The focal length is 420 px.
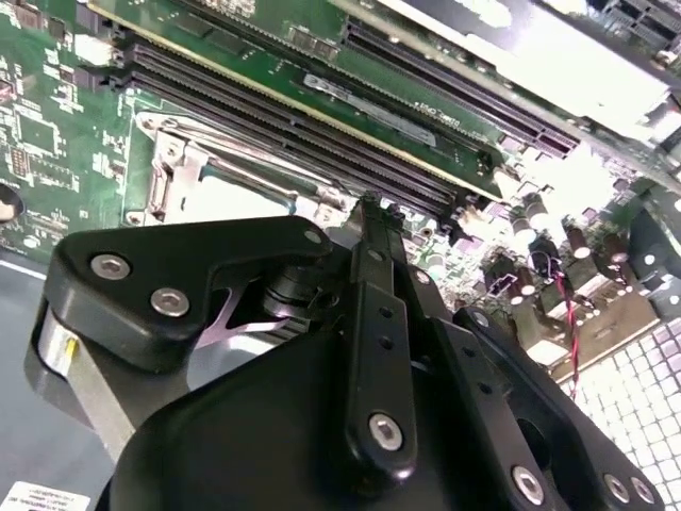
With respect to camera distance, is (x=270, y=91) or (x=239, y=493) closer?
(x=239, y=493)

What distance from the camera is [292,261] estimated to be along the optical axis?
103mm

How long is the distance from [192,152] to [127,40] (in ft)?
0.144

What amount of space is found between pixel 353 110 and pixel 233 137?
5.8 cm

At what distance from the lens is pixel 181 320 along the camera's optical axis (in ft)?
0.229

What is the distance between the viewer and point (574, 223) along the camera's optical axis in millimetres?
178

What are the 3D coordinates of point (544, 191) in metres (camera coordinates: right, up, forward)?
(0.082, 0.025, 0.168)

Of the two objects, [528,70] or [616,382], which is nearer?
[528,70]

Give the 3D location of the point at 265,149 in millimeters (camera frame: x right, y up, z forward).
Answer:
(-30, 42, 170)

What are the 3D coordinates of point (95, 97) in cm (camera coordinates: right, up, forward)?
(-9.6, 6.1, 16.5)

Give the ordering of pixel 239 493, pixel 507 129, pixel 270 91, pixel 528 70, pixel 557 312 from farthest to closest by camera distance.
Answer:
pixel 557 312 → pixel 507 129 → pixel 270 91 → pixel 528 70 → pixel 239 493

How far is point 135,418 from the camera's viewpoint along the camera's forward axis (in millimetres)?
63

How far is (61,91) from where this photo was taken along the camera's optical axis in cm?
16.5

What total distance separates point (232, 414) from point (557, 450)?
0.226 ft

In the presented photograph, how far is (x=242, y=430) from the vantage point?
61mm

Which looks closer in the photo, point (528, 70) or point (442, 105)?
point (528, 70)

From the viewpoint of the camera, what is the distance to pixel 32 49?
0.155m

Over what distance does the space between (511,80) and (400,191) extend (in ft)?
0.310

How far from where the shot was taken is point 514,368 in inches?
4.05

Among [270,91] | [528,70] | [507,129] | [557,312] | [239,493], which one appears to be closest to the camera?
[239,493]

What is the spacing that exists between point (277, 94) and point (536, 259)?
12.8 centimetres

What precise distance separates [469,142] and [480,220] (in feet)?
0.098

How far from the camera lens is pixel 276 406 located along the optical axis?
67 mm
